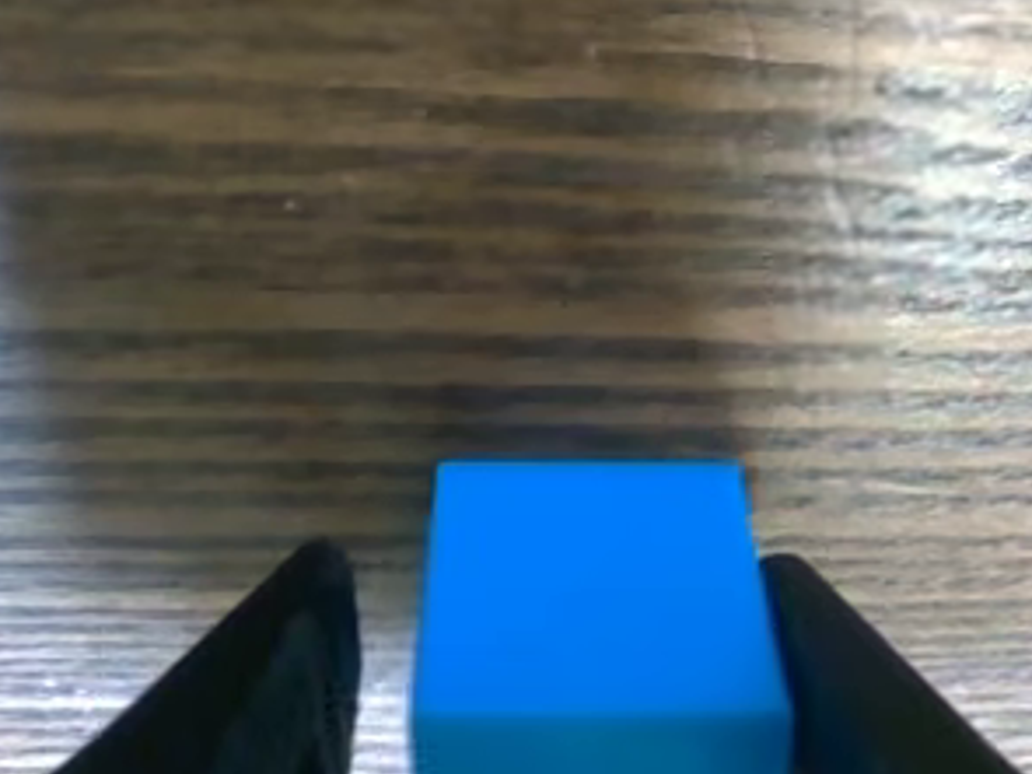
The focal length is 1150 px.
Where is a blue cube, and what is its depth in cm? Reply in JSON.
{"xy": [599, 709], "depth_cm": 7.4}
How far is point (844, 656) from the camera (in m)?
0.072
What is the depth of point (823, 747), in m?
0.070
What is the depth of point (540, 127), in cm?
8.4
